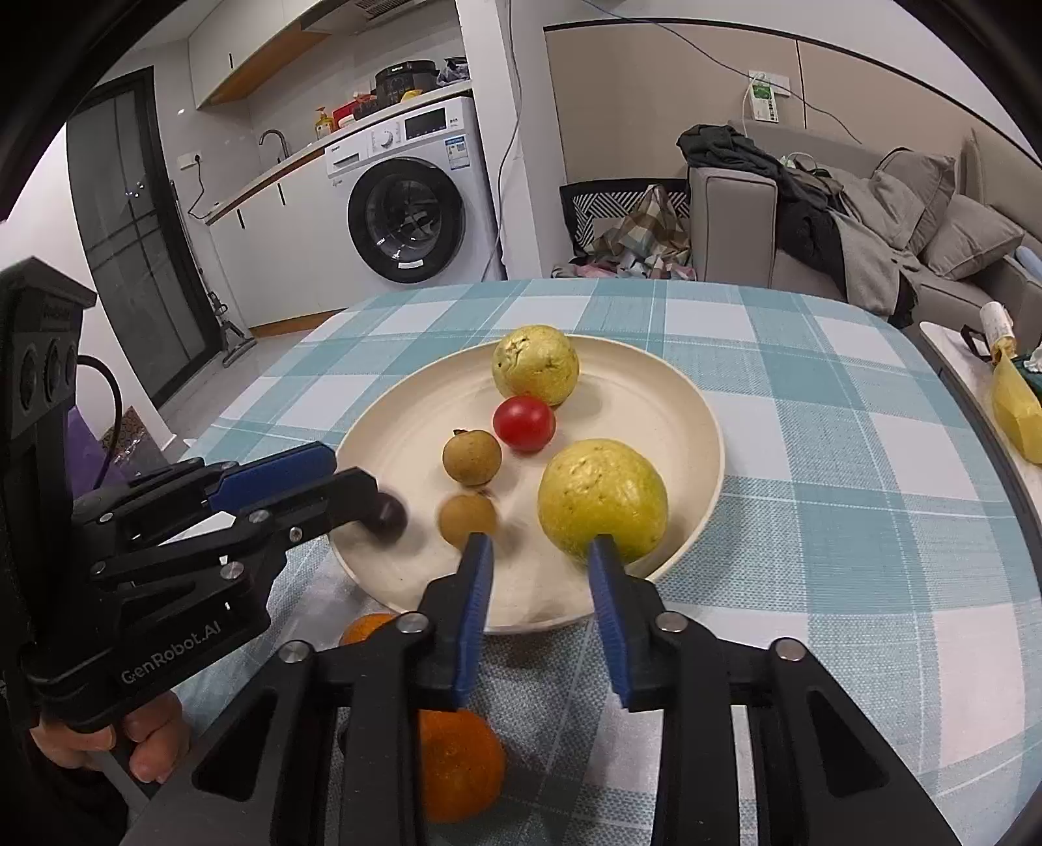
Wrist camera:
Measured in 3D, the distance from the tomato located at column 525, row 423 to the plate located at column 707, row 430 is 9 cm.
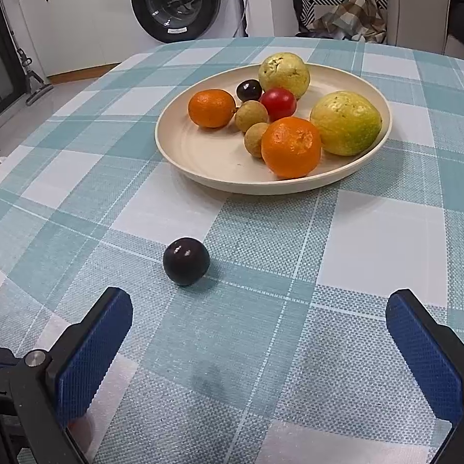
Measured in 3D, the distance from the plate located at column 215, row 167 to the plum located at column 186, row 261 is 10 cm.
